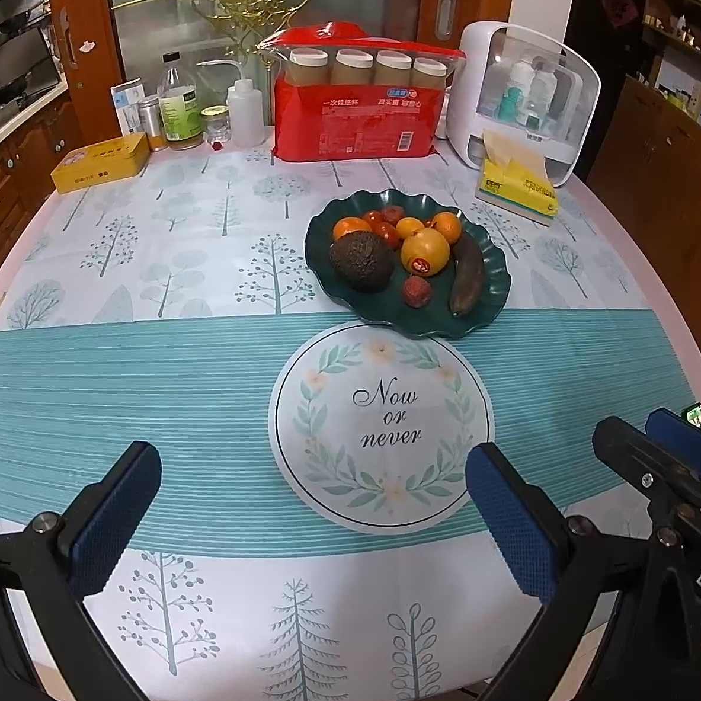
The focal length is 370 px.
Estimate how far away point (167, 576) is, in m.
0.225
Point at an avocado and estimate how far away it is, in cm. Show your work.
Position in the image: (362, 257)
Edges: (340, 237), (387, 284)
Span in pixels = sqrt((387 - 340)^2 + (284 - 237)^2) = 66 px
True span: about 6.7 cm
Depth = focal length * true span / span in pixels = 370 * 6.7 / 66 = 37.6 cm
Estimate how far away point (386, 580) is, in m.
0.228
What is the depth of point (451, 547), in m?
0.241
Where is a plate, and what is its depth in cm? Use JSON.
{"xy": [381, 308], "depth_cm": 36.7}
